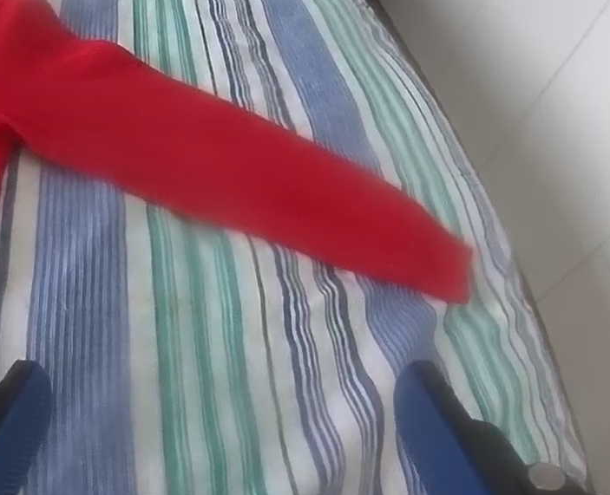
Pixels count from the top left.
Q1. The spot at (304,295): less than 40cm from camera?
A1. Yes

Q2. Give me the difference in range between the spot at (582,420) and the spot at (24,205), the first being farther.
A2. Roughly 69.1cm farther from the camera.

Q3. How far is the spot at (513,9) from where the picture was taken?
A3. Depth: 126.2cm.

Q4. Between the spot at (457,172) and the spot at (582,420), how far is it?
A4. roughly 79.6cm

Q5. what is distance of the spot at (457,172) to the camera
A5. Depth: 47.4cm.

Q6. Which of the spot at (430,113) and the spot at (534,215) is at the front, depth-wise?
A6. I'd say the spot at (430,113).

